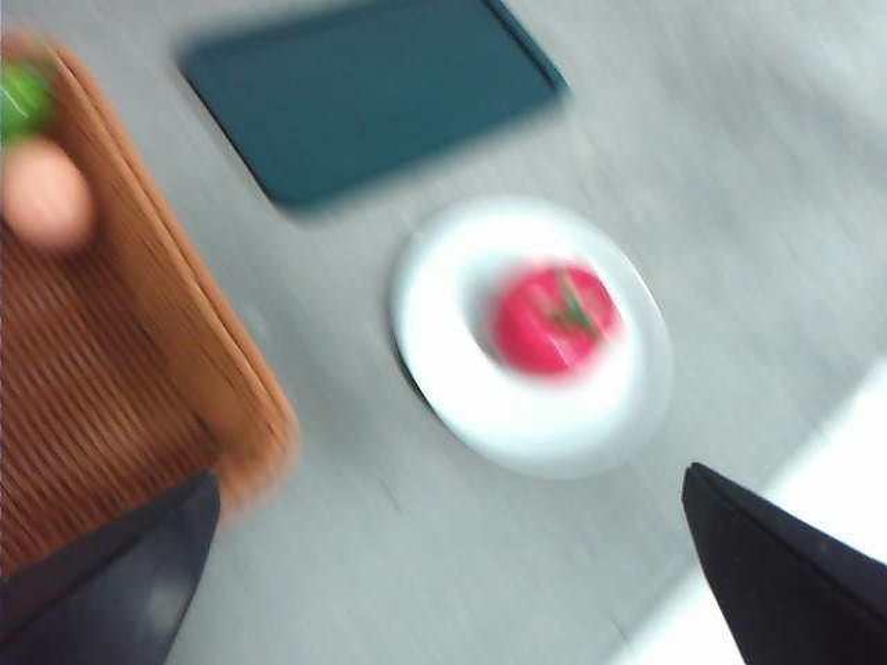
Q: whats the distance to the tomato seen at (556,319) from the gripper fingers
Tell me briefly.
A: 261 millimetres from the fingertips.
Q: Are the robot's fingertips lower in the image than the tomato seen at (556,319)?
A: Yes.
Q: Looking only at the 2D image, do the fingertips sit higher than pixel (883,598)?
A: Yes.
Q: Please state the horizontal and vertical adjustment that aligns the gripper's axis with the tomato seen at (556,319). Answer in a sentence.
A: Go 60 millimetres right and 52 millimetres down.
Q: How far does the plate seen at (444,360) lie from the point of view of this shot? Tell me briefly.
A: 403 millimetres.
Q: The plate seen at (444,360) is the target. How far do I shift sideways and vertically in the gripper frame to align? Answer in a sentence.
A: Go 7 millimetres left and 87 millimetres down.
